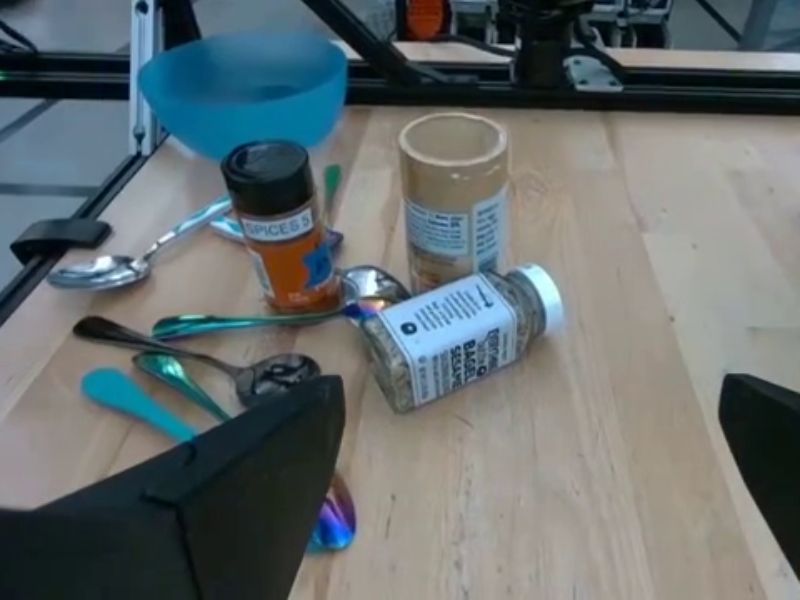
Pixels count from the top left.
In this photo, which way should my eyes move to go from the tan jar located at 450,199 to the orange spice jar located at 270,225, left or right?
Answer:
Left
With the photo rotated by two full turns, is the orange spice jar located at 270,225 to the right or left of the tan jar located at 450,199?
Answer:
Left
